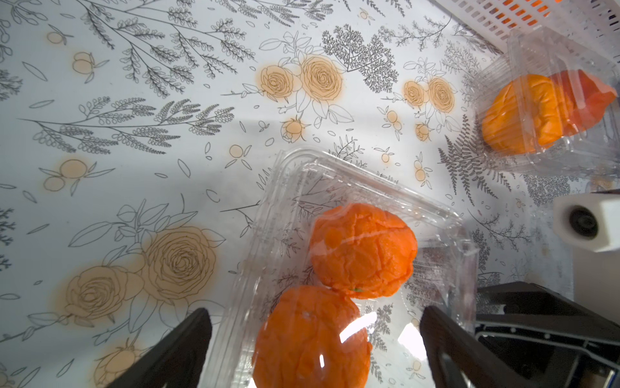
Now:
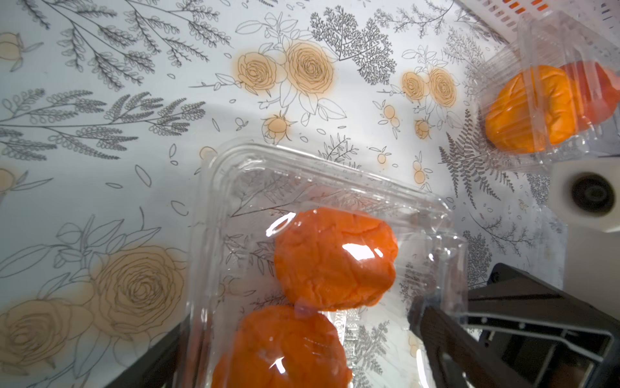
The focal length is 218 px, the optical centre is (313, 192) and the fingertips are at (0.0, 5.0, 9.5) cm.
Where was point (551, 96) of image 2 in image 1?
[540, 101]
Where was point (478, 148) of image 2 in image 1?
[475, 150]
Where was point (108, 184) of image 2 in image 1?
[156, 174]
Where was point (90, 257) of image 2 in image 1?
[142, 234]
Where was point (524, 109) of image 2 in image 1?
[516, 114]
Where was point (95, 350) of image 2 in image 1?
[145, 310]
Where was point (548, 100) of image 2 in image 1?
[538, 105]
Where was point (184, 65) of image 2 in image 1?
[217, 77]
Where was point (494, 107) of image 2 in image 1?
[489, 112]
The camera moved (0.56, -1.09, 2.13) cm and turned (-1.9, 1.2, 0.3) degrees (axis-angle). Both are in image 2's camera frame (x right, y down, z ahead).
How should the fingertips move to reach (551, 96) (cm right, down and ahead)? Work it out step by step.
In image 1: (540, 101)
Lens distortion: small
Without the rotation = (540, 101) rotated by (1.9, -1.2, -0.3) degrees = (533, 93)
Shift in x = 533 − 551 = -18 px
Pixels from centre = 533 − 313 = 220 px
Depth = (focal length × move right − pixels from centre × move ahead) ÷ shift = (218 × 0.56 − 220 × 2.13) ÷ (-18) = (122.08 − 468.6) ÷ (-18) = -346.52 ÷ (-18) = 19.3 cm
Right of the camera ≈ 21.2 cm
Down from the camera ≈ -8.1 cm
Offset = (right, down, depth) − fingertips = (21.2, -8.1, 19.3) − (0.0, 5.0, 9.5) = (21.2, -13.1, 9.8) cm
Between the fingers? no
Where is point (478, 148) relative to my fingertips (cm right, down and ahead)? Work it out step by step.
In image 1: (475, 150)
Lens distortion: small
Without the rotation = (475, 150) rotated by (1.9, -1.2, -0.3) degrees = (469, 142)
Shift in x = 469 − 478 = -9 px, too small to triangulate
Depth by eye ≈ 23.4 cm
Right of the camera ≈ 17.7 cm
Down from the camera ≈ -4.4 cm
Offset = (right, down, depth) − fingertips = (17.7, -4.4, 23.4) − (0.0, 5.0, 9.5) = (17.7, -9.4, 13.9) cm
Between the fingers? no
